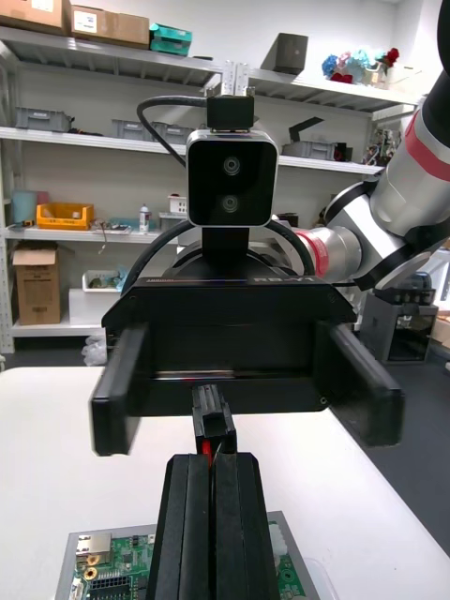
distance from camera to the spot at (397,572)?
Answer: About 45.7 cm.
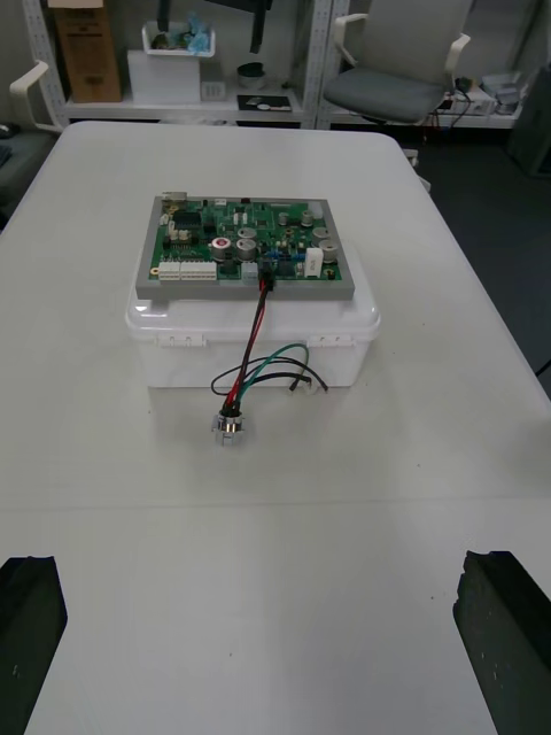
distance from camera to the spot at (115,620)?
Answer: About 34.4 cm.
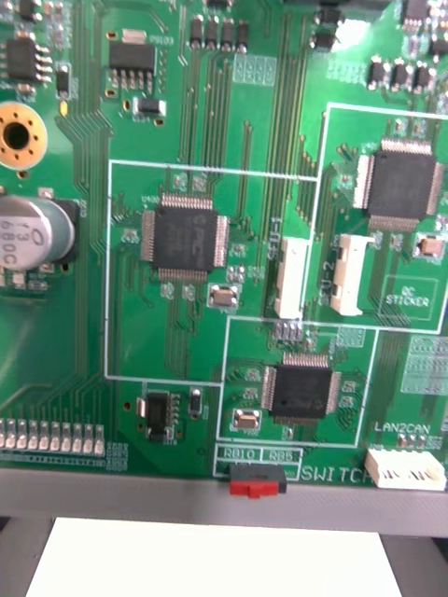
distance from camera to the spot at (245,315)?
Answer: About 6.2 cm.
